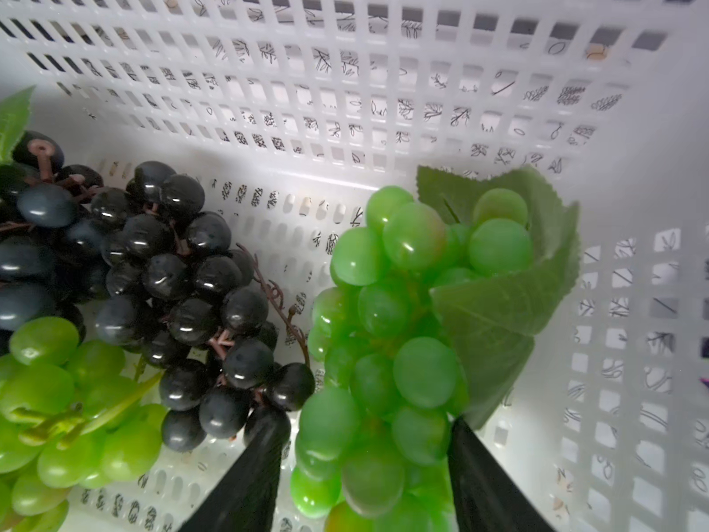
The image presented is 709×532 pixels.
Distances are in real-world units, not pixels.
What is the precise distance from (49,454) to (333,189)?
0.149 m

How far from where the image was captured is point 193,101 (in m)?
0.140

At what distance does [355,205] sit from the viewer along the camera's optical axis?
0.519ft

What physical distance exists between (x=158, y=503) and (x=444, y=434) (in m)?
0.155

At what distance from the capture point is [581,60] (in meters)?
0.093

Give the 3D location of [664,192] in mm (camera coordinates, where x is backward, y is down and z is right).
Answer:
(-97, -23, 103)

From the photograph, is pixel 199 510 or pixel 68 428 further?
pixel 68 428

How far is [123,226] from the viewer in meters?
0.139

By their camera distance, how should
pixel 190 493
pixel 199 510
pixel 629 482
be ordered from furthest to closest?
1. pixel 190 493
2. pixel 629 482
3. pixel 199 510

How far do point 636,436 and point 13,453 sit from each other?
0.210m

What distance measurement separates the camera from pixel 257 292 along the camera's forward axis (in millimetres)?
124

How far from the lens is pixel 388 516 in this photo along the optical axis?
0.249ft

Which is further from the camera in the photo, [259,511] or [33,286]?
[33,286]

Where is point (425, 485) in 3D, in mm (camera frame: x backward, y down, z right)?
(-79, 55, 19)

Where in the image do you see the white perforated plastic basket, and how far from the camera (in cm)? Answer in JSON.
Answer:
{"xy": [344, 92], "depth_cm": 11.9}

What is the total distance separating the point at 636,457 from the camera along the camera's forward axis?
0.090 m

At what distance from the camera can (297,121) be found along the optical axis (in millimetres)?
138

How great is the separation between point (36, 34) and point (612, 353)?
25.9 cm
